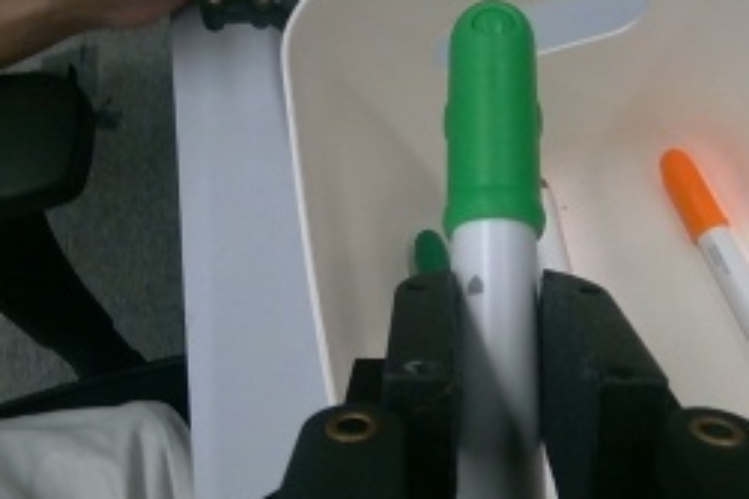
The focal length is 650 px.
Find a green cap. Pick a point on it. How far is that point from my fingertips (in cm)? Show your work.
Where the fingertips would meet: pixel (483, 313), depth ~ 11.2 cm
Green cap: pixel (490, 106), depth ~ 11.4 cm
Ahead = object depth - fingertip depth = 11.4 - 11.2 = 0.2 cm
Right of the fingertips ~ 0.1 cm
Down from the fingertips ~ -3.6 cm
Straight-line distance = sqrt(ahead**2 + right**2 + down**2) = sqrt(0.2**2 + 0.1**2 + (-3.6)**2) = 3.6 cm
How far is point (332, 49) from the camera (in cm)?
21.6
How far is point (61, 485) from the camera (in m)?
0.37
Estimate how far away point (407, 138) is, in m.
0.28
